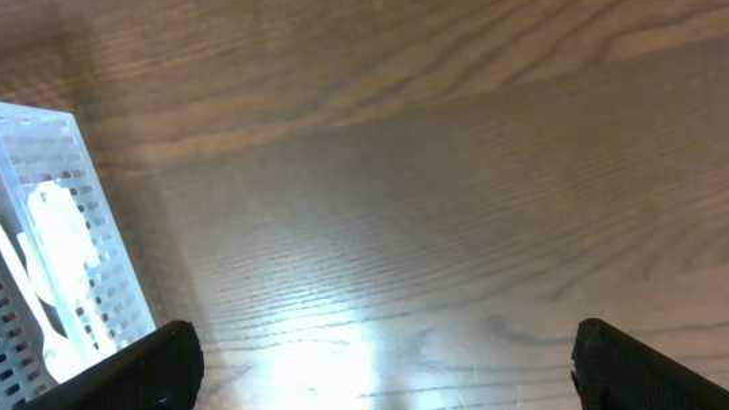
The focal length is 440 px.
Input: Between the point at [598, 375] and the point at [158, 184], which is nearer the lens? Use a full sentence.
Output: Comparing how far the point at [158, 184] and the point at [598, 375] are from the camera, the nearer is the point at [598, 375].
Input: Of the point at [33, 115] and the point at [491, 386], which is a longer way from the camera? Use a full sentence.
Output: Between the point at [33, 115] and the point at [491, 386], the more distant from the lens is the point at [491, 386].
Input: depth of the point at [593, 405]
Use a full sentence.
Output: The camera sees the point at [593, 405] at a depth of 8.7 centimeters.
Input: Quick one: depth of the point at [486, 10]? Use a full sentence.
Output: The distance between the lens and the point at [486, 10] is 32.5 centimeters.
